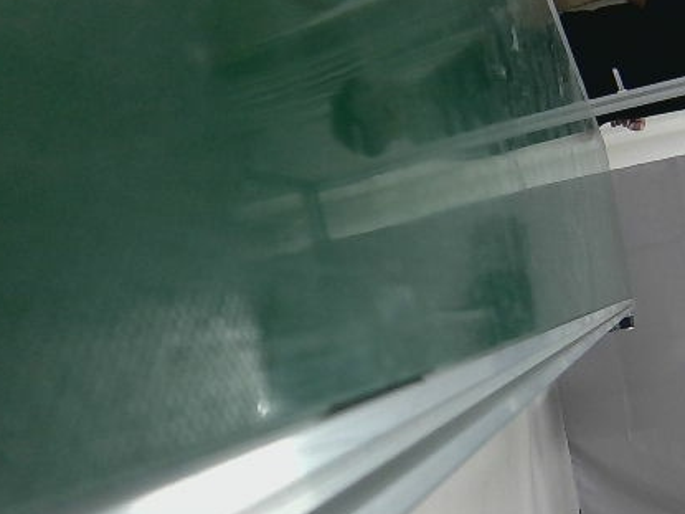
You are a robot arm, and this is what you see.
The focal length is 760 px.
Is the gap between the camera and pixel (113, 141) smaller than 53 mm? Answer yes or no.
No.

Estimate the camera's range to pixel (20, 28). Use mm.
About 66 mm.

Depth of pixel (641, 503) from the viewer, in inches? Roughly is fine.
About 60 in.

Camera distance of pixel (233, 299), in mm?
About 86 mm.

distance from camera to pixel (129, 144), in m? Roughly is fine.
About 0.07 m.

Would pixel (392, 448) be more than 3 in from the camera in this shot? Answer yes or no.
Yes.

